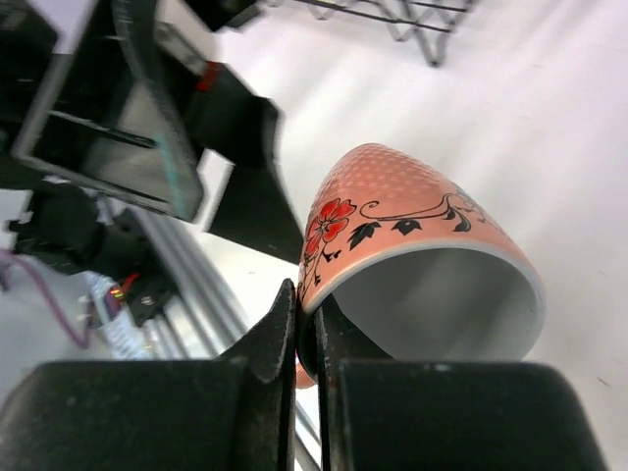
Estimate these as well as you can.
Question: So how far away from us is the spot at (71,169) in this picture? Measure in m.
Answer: Approximately 0.157m.

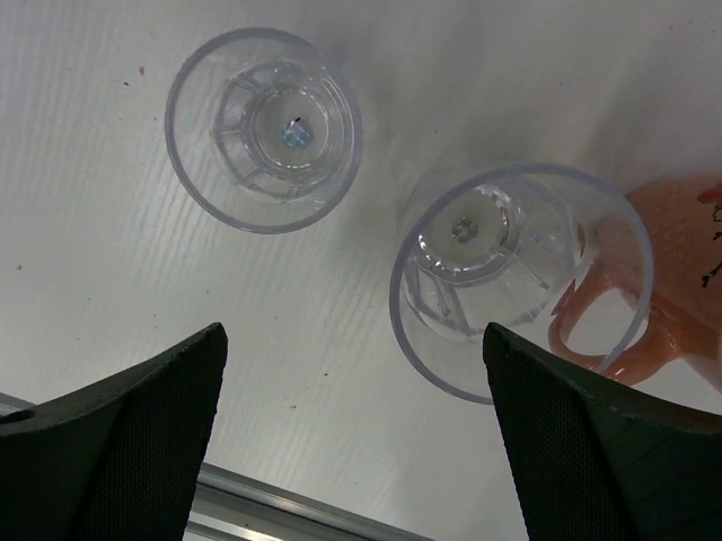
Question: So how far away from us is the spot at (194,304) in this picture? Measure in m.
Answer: Approximately 0.238m.

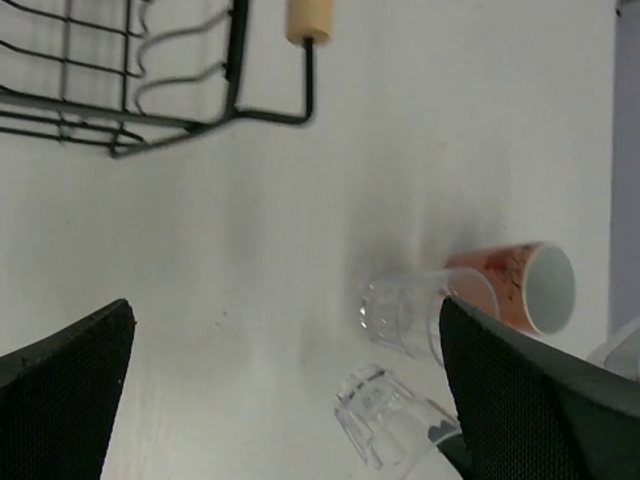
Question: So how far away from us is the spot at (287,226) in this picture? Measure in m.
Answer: Approximately 0.418m.

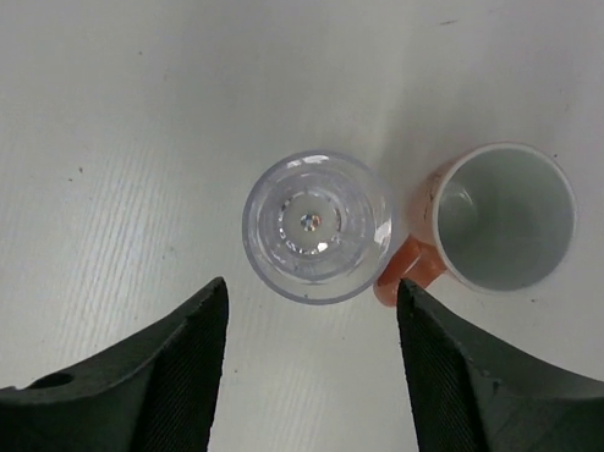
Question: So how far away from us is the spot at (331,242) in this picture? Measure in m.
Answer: Approximately 0.345m.

